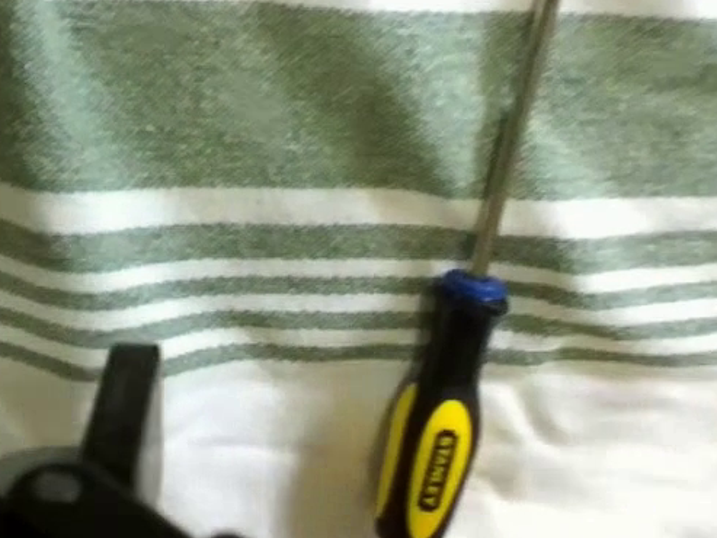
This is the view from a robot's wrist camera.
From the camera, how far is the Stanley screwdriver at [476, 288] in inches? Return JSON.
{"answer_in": 13.1}
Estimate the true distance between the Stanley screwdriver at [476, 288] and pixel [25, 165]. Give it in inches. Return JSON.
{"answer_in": 5.5}
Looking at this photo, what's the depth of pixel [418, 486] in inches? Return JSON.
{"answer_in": 13.4}
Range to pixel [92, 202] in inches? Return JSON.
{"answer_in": 11.9}
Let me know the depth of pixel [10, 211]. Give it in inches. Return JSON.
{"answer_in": 11.9}
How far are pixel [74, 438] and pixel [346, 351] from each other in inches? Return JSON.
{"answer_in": 3.5}
